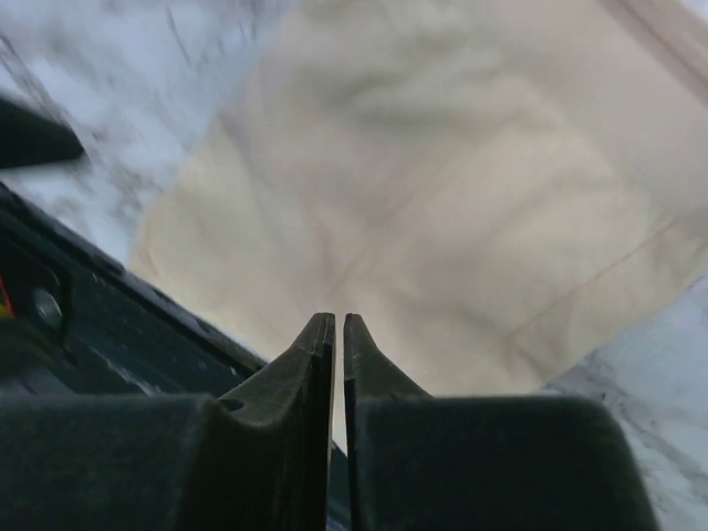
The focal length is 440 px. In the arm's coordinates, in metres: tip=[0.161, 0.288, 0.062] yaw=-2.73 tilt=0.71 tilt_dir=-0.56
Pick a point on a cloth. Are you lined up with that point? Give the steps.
Cloth: pixel (470, 174)
Going straight down, the gripper lands at: (397, 280)
Gap right in the picture ≈ 0.030 m
Gap up in the picture ≈ 0.047 m
Picture right, in the arm's axes = (cos(yaw), sin(yaw)) = (cos(-2.73), sin(-2.73)) = (-0.916, -0.400)
Picture up, in the arm's axes = (-sin(yaw), cos(yaw)) = (0.400, -0.916)
Move = gap right × picture right + gap up × picture up = 0.030 × (-0.916, -0.400) + 0.047 × (0.400, -0.916) = (-0.009, -0.055) m
Target = tip + move = (0.161, 0.288) + (-0.009, -0.055) = (0.152, 0.233) m
Length of the move = √((-0.009)² + (-0.055)²) = 0.056 m
Lined up (within 0.02 m)? 0.056 ≥ 0.02, so no
